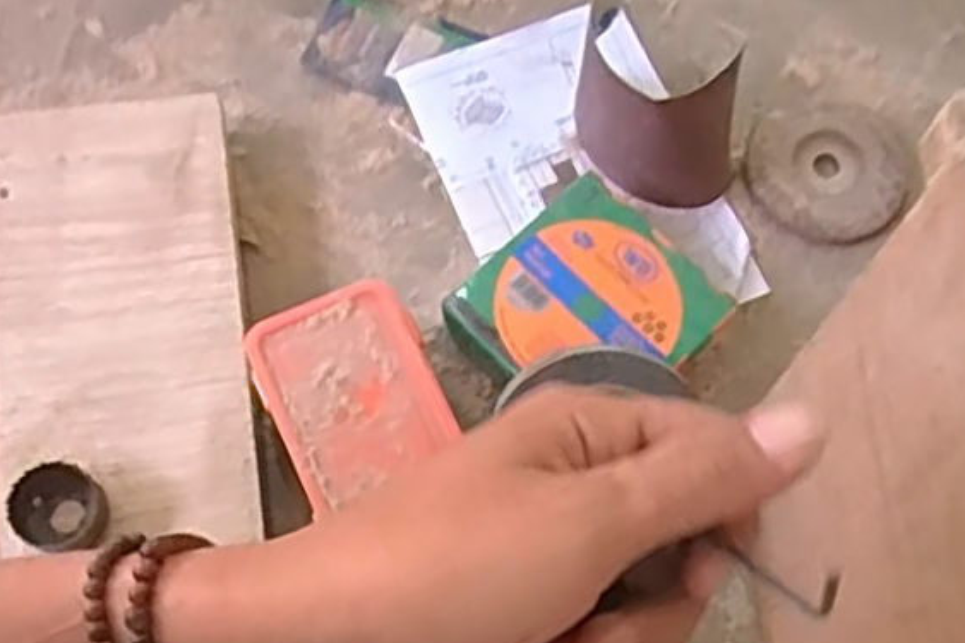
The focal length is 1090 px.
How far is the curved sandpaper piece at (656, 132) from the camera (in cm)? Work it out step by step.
Opposite edges: (586, 40), (720, 197)
True size ≈ 11.3 cm
Size in pixels = √((720 − 586)² + (197 − 40)²) = 206 px
Depth = focal length × true size ÷ size in pixels = 1090 × 11.3 ÷ 206 = 59.8 cm
